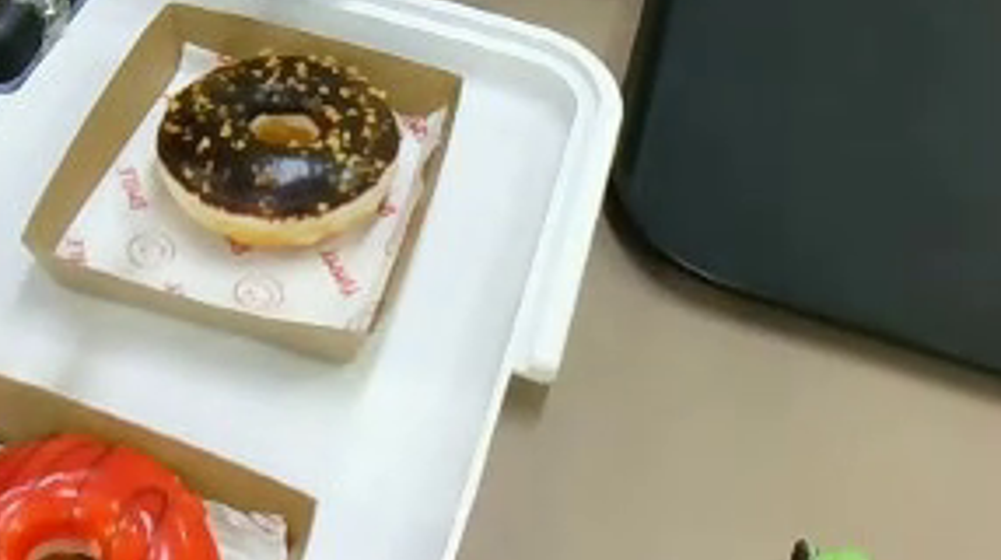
how wide is the chocolate donut at column 278, row 152, more than 13cm? Reply YES or NO.
NO
Compare the depth of the white tray at column 386, row 432 and the red-iced donut at column 82, row 495. Which is farther?
white tray
